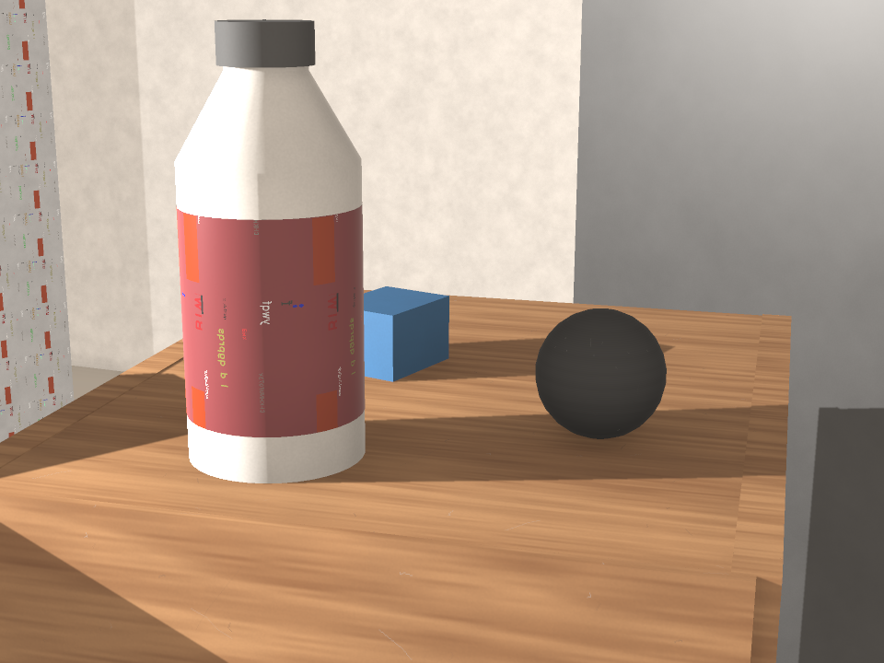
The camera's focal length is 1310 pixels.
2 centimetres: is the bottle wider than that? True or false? true
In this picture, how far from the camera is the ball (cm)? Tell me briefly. Roughly 42.0 centimetres.
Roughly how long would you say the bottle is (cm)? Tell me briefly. Roughly 13.9 centimetres.
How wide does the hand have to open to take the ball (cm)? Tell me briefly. The ball: about 4.3 centimetres.
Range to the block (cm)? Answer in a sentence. It's about 50.8 centimetres away.
